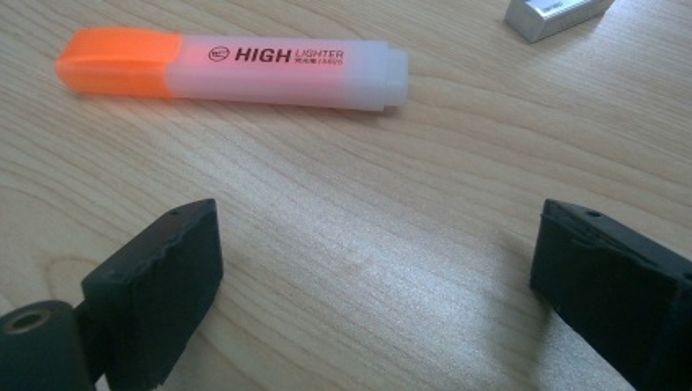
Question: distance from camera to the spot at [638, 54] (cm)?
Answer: about 13.9 cm

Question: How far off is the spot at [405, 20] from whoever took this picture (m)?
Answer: about 0.149 m

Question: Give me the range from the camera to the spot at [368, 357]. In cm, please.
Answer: about 8.9 cm

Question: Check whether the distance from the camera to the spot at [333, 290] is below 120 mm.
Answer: yes

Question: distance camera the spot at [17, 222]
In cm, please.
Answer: about 10.6 cm

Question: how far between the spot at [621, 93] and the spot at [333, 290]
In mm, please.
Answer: about 127 mm

